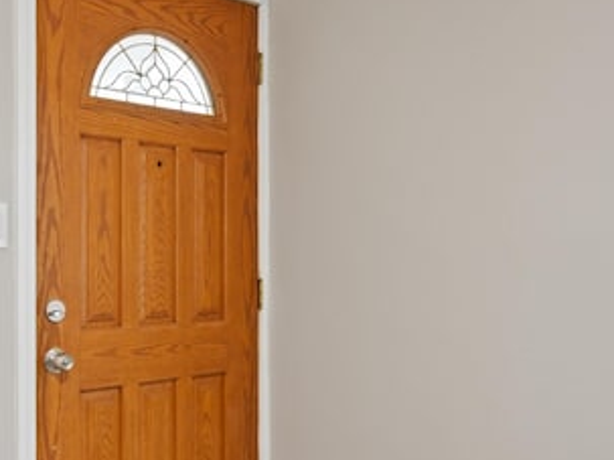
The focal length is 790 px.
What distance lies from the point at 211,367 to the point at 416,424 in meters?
0.71

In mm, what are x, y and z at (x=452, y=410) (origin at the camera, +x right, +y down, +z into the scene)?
(433, 549, 2469)

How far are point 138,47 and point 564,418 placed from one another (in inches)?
66.6

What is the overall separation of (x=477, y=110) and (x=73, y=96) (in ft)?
3.95

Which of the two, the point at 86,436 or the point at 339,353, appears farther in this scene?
the point at 339,353

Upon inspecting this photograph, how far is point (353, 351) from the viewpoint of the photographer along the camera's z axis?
106 inches

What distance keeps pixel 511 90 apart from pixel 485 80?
0.30ft

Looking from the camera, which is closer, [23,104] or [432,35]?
[23,104]

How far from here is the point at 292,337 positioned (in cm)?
287

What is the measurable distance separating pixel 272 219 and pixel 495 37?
3.25 ft

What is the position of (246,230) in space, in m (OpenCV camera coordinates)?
(-0.23, 0.00, 2.89)

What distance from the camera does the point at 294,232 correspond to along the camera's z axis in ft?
9.43

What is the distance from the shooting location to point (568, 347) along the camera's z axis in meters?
2.27

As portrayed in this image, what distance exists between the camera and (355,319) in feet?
8.86

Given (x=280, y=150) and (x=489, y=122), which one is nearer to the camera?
(x=489, y=122)

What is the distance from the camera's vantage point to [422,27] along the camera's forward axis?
2.58 m

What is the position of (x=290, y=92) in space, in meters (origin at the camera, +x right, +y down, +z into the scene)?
(-0.07, -0.50, 2.90)

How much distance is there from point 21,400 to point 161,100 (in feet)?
3.56

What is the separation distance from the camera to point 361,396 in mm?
2674

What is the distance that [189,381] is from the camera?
8.73 feet

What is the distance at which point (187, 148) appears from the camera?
2.67 metres
